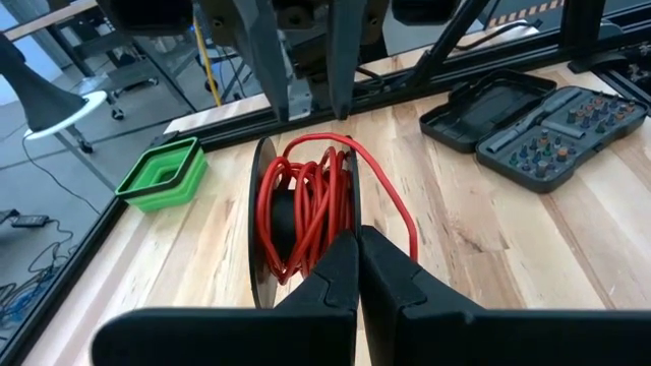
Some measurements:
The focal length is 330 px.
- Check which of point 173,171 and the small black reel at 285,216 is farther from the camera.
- point 173,171
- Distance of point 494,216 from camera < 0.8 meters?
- yes
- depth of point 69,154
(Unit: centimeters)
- approx. 298.2 centimeters
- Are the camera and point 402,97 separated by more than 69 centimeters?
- no
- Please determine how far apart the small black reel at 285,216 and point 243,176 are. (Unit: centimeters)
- approx. 42.1 centimeters
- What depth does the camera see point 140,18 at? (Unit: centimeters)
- approx. 16.2 centimeters
